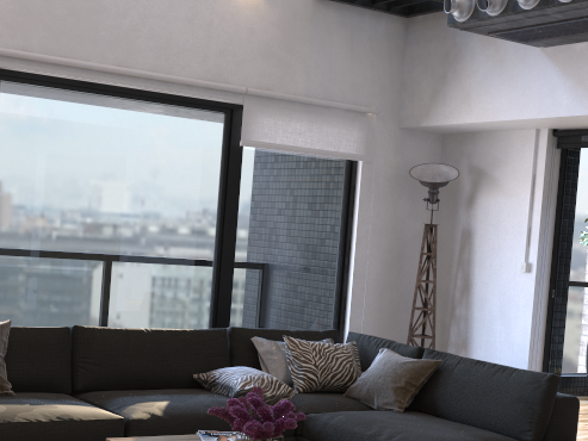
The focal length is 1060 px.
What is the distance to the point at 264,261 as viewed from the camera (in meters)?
6.84

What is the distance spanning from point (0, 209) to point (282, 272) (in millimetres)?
1916

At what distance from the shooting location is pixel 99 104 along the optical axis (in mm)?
6185

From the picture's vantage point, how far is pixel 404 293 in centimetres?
738

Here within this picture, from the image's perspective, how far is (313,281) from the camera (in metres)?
7.05

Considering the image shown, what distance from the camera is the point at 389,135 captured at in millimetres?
7260

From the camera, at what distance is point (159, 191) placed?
252 inches

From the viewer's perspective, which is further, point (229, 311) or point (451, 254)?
point (451, 254)

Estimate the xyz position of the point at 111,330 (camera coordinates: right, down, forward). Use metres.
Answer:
(-0.99, 0.60, 5.70)

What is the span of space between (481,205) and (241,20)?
6.63ft

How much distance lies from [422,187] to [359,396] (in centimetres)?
210

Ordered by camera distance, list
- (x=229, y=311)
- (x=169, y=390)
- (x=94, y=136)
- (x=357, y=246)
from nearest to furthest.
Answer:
(x=169, y=390)
(x=94, y=136)
(x=229, y=311)
(x=357, y=246)

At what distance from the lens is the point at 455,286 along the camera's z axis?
7293 mm

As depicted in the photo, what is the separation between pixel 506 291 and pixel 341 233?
3.79 feet

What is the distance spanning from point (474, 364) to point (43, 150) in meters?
2.67

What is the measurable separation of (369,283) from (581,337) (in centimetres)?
364

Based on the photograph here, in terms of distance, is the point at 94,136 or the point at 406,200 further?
the point at 406,200

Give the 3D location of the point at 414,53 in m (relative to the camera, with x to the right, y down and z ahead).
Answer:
(0.81, -1.13, 7.22)

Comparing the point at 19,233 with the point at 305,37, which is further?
the point at 305,37

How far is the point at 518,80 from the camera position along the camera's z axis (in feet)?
21.0

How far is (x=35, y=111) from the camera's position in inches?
235

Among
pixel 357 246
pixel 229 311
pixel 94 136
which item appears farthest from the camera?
pixel 357 246

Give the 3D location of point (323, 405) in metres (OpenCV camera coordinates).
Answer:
(0.16, 0.99, 5.61)
